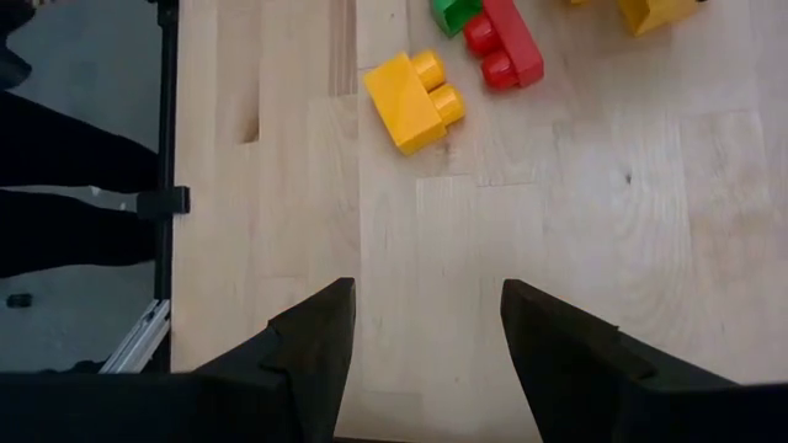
[request] Which direction along each gripper axis, and how far, to get the fingertips on the yellow block at x=647, y=20?
[reply] Right: 15.9 centimetres, then up: 9.2 centimetres, then forward: 20.3 centimetres.
